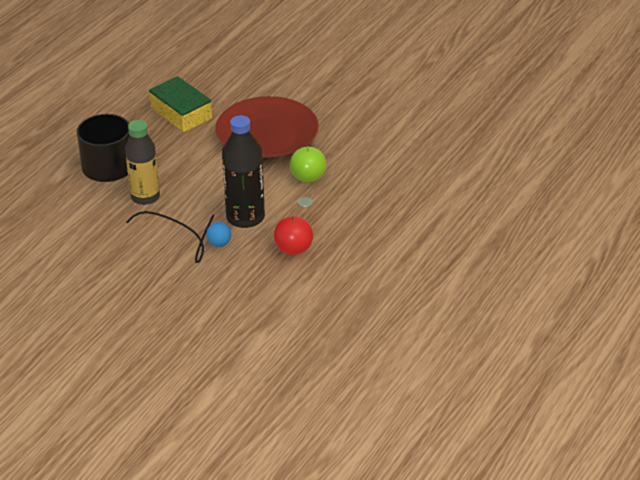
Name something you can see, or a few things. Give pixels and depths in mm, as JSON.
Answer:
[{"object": "sponge", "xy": [180, 103], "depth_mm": 2684}, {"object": "mug", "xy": [103, 147], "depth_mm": 2538}]

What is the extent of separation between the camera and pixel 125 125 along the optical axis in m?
2.596

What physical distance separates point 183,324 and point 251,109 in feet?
1.764

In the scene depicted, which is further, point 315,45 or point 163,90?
point 315,45

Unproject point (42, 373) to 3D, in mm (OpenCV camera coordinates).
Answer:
(-403, 194, 2245)

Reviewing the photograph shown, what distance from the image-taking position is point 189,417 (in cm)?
217.6

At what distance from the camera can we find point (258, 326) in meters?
2.315

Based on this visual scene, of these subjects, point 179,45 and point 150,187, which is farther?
point 179,45

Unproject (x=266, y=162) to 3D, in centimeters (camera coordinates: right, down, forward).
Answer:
(-9.1, -13.1, 262.1)

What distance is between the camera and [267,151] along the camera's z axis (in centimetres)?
263.8

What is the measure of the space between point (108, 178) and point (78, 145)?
0.243ft

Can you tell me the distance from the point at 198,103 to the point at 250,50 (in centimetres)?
24.4

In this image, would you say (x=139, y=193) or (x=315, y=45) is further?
(x=315, y=45)

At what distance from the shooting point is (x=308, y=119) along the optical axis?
268.3 cm

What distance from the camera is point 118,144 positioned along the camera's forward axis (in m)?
2.546

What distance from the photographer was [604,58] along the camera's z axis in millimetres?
2847

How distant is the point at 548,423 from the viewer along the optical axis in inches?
84.99

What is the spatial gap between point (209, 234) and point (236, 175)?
103 millimetres
